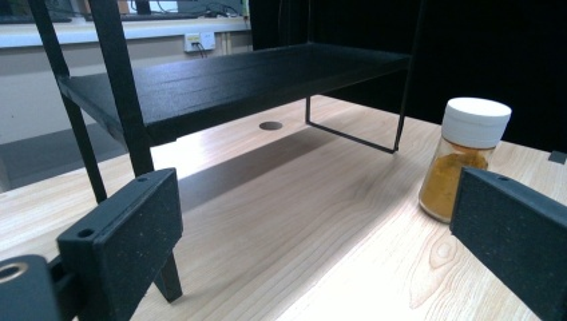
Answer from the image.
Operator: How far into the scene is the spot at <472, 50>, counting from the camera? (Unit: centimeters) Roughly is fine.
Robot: 106 cm or so.
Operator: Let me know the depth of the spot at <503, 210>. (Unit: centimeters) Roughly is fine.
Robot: It's about 7 cm away.
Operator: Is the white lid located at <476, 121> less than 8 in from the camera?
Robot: Nope.
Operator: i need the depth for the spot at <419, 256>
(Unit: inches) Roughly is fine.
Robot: It's roughly 13 in from the lens.
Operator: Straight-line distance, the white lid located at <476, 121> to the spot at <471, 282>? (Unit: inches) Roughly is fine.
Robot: Around 7 in, point to point.
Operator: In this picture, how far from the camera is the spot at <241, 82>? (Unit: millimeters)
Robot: It's roughly 312 mm from the lens.
